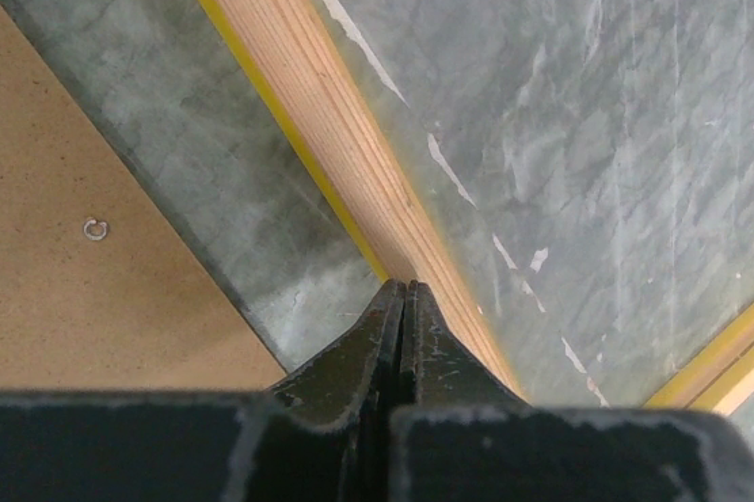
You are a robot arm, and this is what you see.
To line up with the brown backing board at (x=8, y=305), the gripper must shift left.
